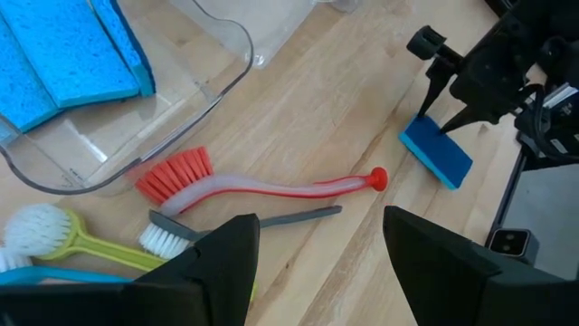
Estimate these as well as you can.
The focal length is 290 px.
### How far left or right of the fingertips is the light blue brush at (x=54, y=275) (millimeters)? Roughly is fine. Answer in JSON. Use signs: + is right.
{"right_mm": -188}

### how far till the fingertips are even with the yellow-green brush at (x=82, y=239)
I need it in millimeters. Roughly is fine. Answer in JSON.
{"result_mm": 95}

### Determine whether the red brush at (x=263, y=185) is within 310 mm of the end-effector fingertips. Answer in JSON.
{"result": true}

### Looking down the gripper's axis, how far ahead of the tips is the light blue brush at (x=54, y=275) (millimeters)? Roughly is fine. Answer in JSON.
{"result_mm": 79}

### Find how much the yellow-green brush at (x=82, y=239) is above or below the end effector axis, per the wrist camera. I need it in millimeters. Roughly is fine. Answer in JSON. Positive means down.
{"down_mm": 75}

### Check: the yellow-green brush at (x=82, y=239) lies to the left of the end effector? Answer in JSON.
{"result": true}

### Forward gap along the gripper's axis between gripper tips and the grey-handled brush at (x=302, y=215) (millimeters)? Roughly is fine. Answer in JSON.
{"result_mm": 175}

